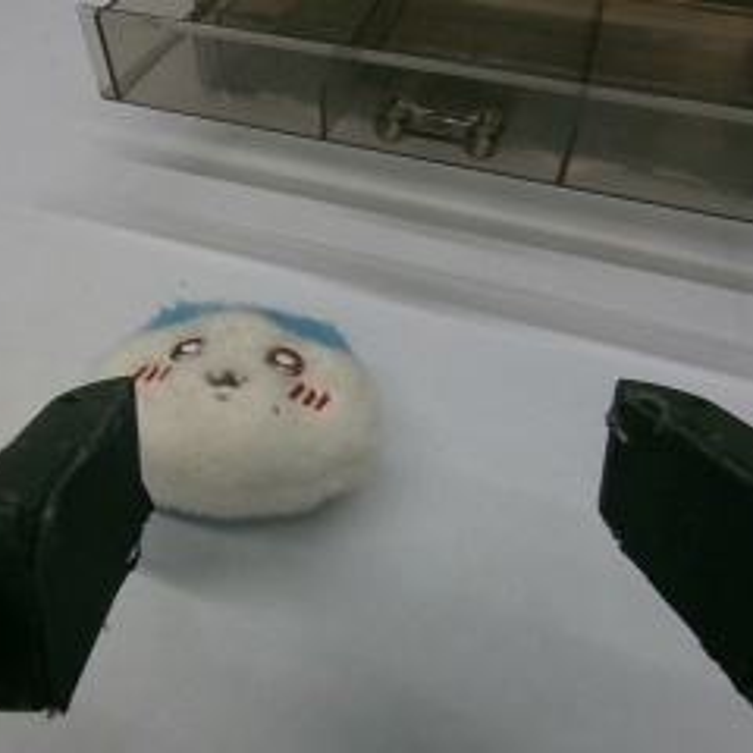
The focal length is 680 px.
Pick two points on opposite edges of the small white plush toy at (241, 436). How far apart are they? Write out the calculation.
Real size: about 4.6 cm
Edge pixels: (241, 305), (241, 516)
Size in pixels = 516 - 305 = 211 px
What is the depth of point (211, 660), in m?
0.134
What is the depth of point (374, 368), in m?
0.188
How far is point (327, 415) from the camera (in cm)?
13.8
